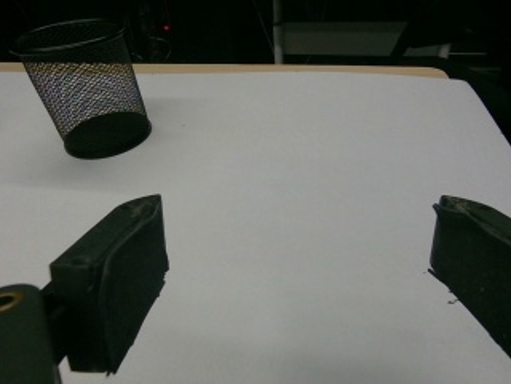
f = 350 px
**What's the span of the cup located at column 72, row 52 along its longest direction?**
12.7 cm

**Grasp planning: width of the cup located at column 72, row 52?**
7.6 cm

**Quick one: depth of the cup located at column 72, row 52?**
25.8 cm

